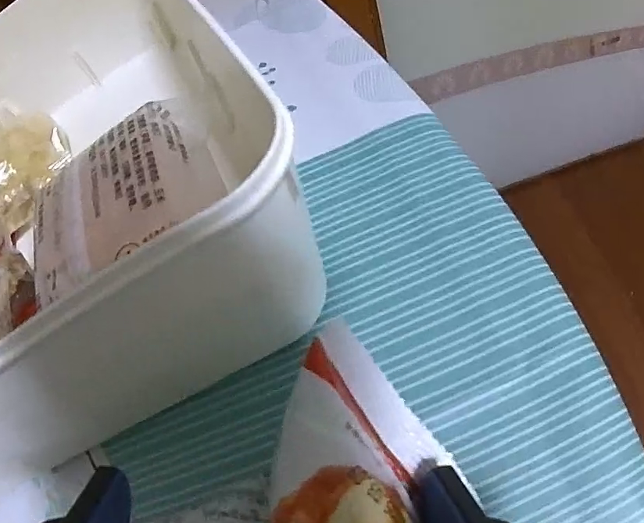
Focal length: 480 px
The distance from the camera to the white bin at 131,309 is 10.2 cm.
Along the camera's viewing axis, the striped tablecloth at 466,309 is 16.4 cm out.
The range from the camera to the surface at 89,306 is 9.4 cm.
